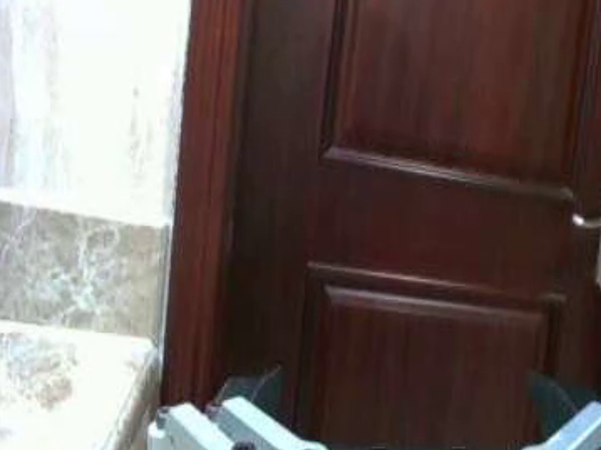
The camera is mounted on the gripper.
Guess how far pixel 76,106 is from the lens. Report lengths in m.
0.741 m.
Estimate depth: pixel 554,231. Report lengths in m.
0.876 m.
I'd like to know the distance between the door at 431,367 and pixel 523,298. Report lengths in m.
0.180 m.
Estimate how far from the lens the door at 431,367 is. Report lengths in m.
0.893 m.
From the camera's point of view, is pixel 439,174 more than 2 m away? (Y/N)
N.
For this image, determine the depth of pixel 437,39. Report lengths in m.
0.838 m.
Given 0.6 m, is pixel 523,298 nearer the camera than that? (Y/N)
N.
